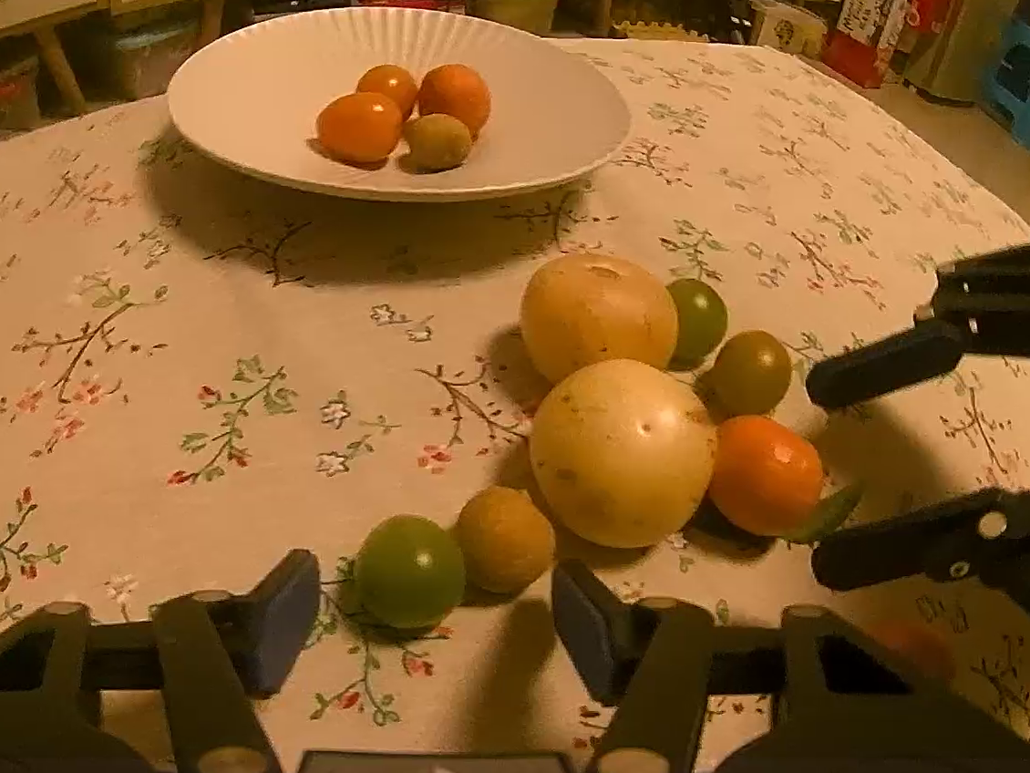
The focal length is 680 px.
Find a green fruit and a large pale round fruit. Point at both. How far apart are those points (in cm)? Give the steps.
Green fruit: at (407, 563), depth ≈ 15.3 cm
Large pale round fruit: at (620, 436), depth ≈ 16.5 cm
Gap across the image ≈ 6.0 cm
Depth gap = 16.5 - 15.3 = 1.2 cm
Total distance = √(gap across the image² + depth gap²) = √(6.0² + 1.2²) = 6.1 cm
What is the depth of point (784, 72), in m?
0.49
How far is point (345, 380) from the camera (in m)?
0.22
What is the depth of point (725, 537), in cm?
19.0
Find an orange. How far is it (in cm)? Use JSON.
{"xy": [767, 481], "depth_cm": 17.1}
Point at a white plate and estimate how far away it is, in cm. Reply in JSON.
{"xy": [251, 95], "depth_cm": 29.5}
